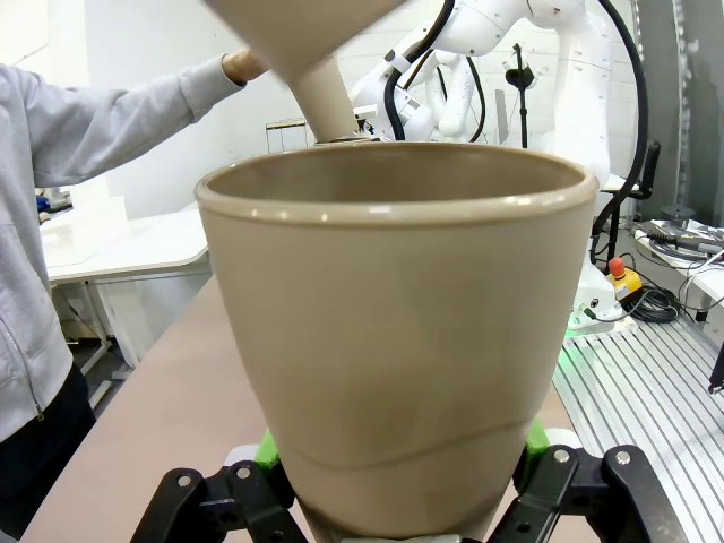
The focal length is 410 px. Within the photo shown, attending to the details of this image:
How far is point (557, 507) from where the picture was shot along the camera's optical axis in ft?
0.252

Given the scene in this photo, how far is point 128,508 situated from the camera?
332 mm

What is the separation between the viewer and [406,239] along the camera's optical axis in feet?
0.171

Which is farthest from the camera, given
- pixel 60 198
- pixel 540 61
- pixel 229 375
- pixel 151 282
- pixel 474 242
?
pixel 540 61

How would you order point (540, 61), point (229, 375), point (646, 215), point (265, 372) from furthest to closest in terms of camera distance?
point (646, 215) > point (540, 61) > point (229, 375) > point (265, 372)

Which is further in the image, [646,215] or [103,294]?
[646,215]

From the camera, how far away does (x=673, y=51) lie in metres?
2.232

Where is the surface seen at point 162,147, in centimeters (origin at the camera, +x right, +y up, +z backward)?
(-117.4, 77.5, -211.5)

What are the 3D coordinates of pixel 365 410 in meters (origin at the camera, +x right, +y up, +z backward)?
(0.000, -0.022, -0.068)

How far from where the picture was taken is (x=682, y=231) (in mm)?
900

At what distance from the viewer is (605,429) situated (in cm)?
54.1

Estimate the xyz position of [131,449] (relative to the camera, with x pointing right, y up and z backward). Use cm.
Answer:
(-28.1, -20.5, -41.3)

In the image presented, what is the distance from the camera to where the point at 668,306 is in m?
0.782

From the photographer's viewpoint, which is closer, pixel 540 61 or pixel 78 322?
pixel 78 322

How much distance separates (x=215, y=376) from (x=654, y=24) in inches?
155.93

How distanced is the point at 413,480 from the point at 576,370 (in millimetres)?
725

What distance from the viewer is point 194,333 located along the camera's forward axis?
66.2 cm

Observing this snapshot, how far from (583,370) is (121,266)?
1201 mm

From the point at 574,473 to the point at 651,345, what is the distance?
82.2cm

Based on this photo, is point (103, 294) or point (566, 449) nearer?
point (566, 449)

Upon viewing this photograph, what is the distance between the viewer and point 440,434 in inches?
2.78

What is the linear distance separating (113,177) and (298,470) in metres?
2.056

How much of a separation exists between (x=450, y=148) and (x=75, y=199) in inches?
83.29
